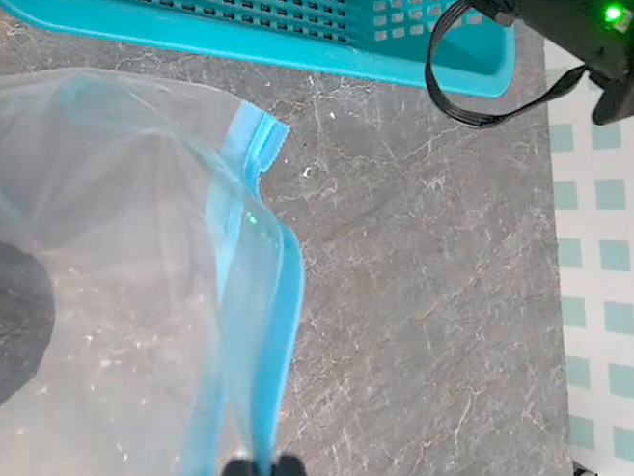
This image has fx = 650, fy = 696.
The distance between the lens and the surface at [510, 1] is 26cm.
The surface at [344, 94] and the surface at [455, 315] are 21cm apart.
Measured in 3D, the distance from the surface at [510, 1] to the surface at [373, 213] is 25cm.
